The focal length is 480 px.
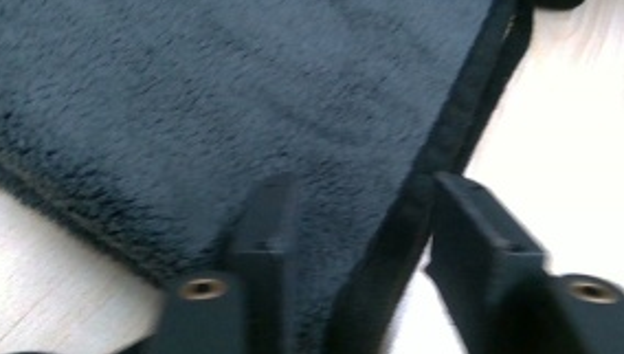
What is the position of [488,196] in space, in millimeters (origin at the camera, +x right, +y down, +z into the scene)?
(33, 4, 88)

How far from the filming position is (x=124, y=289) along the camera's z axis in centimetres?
10.6

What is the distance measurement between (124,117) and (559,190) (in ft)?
0.44

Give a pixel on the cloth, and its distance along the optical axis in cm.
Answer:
(190, 58), 13.0 cm

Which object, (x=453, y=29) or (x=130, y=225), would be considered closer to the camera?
(x=130, y=225)

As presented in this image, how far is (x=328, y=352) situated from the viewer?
92 millimetres

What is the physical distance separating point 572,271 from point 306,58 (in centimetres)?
10.3

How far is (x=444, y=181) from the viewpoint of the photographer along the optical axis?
0.09 metres

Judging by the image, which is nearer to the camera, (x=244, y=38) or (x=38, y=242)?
(x=38, y=242)

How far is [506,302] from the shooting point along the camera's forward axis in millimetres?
72

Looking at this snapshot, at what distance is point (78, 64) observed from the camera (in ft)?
0.36

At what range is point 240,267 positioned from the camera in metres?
0.07

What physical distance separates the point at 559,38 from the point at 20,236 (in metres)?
0.21

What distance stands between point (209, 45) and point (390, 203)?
6.8 cm

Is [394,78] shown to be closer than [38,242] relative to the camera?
No

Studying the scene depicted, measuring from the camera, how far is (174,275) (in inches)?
3.62

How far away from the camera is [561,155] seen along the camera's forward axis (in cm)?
16.6

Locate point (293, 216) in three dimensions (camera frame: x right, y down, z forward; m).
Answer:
(-0.003, 0.007, 0.086)
